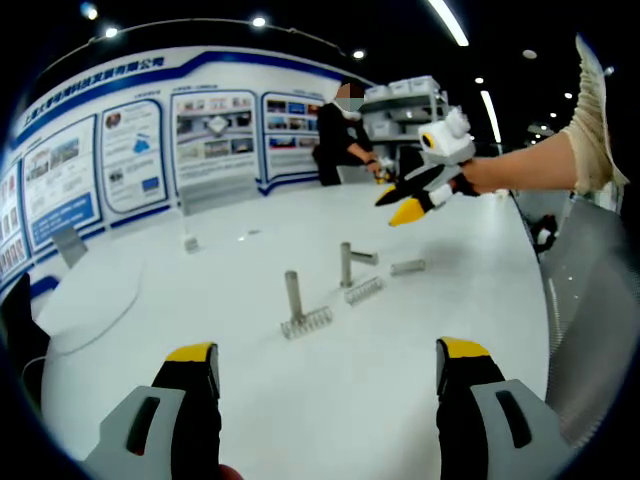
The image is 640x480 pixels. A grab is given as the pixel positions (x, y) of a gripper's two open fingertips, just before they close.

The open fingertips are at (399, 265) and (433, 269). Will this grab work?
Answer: No

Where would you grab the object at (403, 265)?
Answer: [[399, 260], [416, 276]]

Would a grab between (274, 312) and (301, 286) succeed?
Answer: Yes

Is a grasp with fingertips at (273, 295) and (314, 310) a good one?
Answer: Yes

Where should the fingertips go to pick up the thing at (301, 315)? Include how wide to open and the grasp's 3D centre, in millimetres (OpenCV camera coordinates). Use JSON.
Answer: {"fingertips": [[277, 299], [303, 310]], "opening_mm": 32, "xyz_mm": [-32, 56, 195]}

